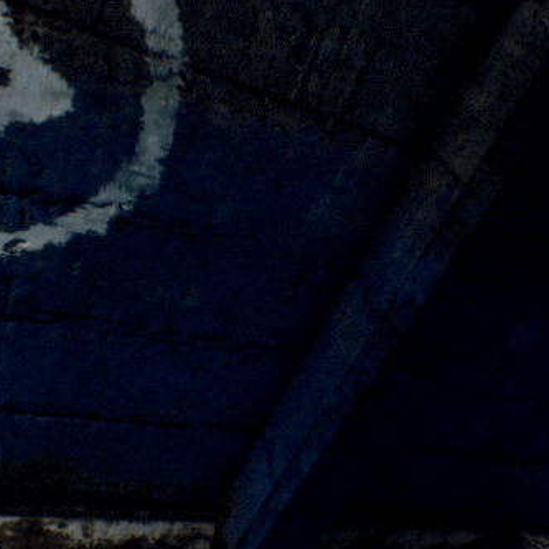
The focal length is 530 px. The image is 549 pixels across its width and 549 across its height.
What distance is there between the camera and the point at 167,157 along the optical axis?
1073 mm

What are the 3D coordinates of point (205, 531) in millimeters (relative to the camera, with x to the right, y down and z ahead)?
(-250, 931, 1853)

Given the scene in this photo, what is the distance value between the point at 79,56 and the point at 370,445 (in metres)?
1.04

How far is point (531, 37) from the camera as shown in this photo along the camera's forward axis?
3.12 feet

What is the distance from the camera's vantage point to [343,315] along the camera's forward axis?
1.34 m

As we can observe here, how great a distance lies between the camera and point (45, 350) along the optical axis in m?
1.29

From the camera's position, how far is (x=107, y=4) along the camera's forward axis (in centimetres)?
90

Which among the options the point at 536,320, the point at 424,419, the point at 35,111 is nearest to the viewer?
the point at 35,111

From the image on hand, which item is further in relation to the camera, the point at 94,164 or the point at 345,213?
the point at 345,213

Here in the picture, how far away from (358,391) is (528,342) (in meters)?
0.78

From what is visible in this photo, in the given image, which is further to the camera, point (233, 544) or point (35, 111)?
point (233, 544)

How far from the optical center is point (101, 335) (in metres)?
1.30

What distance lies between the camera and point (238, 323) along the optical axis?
4.48 ft

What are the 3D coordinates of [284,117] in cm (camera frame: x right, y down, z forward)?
(2, -31, 107)

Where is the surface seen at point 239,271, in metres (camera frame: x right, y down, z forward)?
(-0.08, 0.00, 1.27)

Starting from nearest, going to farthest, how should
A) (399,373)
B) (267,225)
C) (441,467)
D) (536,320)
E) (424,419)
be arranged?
(399,373) < (267,225) < (536,320) < (424,419) < (441,467)

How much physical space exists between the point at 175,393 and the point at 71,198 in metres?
0.64

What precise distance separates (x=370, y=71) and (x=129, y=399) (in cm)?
103

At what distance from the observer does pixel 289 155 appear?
1.12 meters

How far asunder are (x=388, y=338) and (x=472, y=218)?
0.30 meters

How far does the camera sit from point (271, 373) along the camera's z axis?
4.92 feet

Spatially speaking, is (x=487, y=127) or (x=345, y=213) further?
(x=345, y=213)

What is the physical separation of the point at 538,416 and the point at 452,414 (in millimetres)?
364
